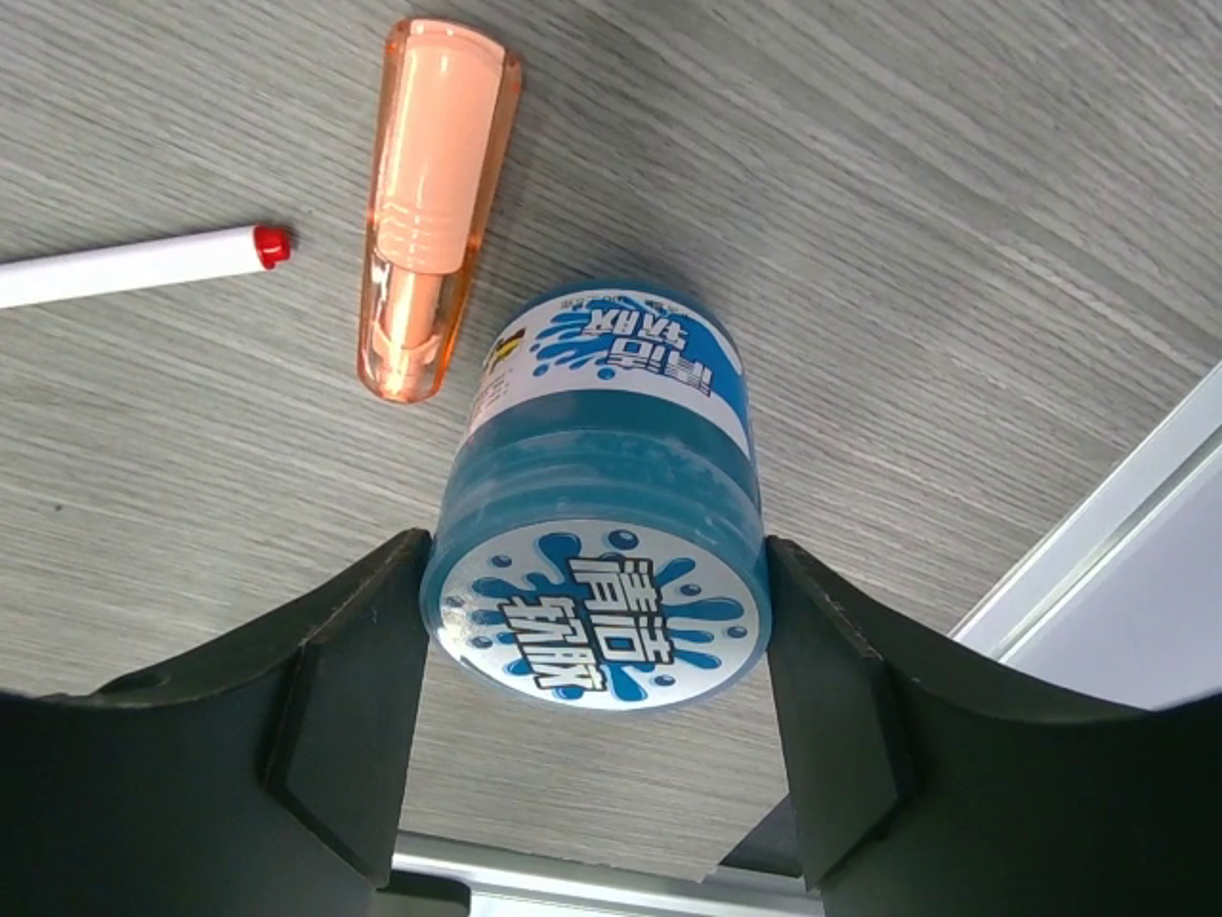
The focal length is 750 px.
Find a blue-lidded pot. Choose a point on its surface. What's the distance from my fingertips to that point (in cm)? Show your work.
Where the fingertips would meet: pixel (599, 548), depth ≈ 14.9 cm
Blue-lidded pot: pixel (596, 577), depth ≈ 12.3 cm
Ahead = object depth − fingertip depth = 12.3 − 14.9 = -2.6 cm
Right of the fingertips ≈ 0.0 cm
Down from the fingertips ≈ 0.2 cm
Distance = √(ahead² + right² + down²) = √((-2.6)² + 0.0² + 0.2²) = 2.6 cm
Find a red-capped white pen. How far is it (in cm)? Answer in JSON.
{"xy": [243, 249], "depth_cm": 16.3}
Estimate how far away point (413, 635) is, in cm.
12.4
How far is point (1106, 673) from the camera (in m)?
0.317
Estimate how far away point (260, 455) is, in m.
0.200
